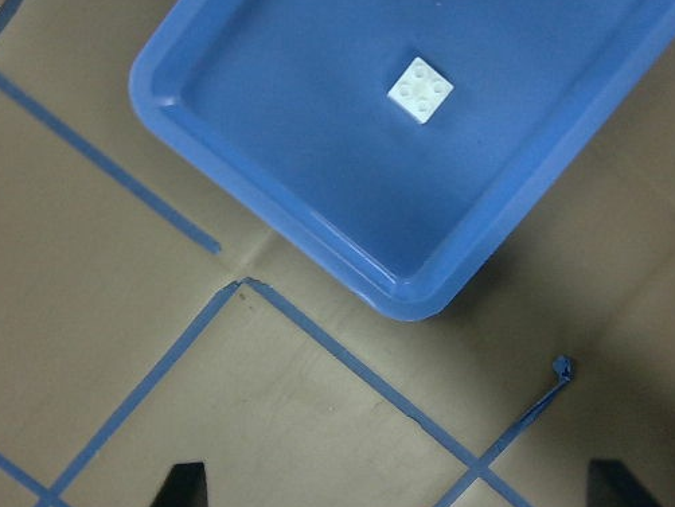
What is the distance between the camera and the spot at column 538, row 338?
18.2 inches
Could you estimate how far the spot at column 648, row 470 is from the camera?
18.7 inches
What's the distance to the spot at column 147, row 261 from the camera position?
18.1 inches
